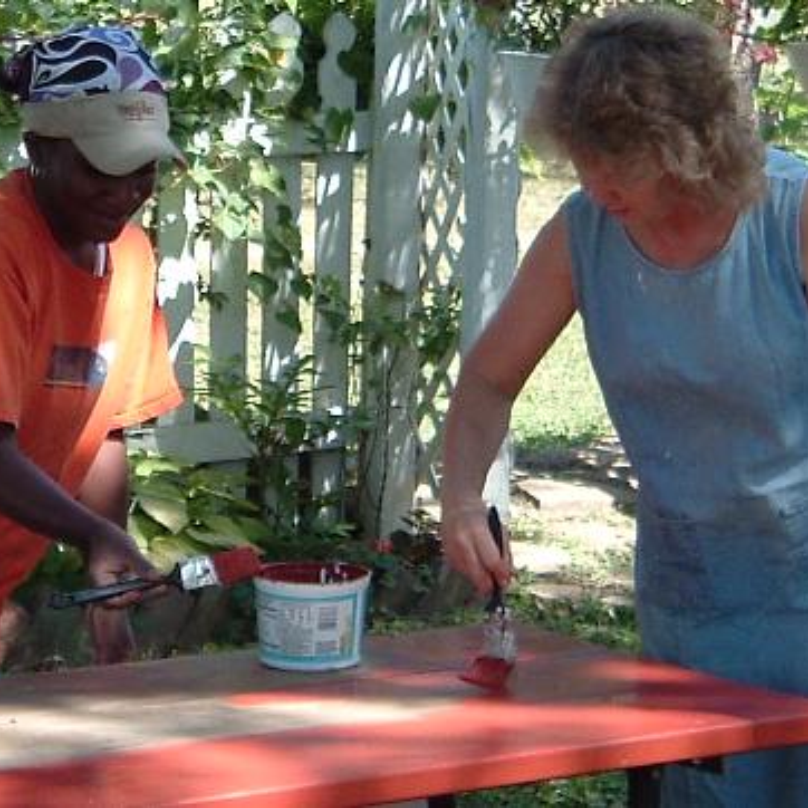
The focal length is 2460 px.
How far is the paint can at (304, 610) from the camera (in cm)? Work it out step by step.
Edges: (254, 603), (367, 603)
Real span ≈ 15.4 cm
Span in pixels = 367 - 254 = 113 px
Depth = focal length * real span / span in pixels = 2460 * 15.4 / 113 = 335.3 cm
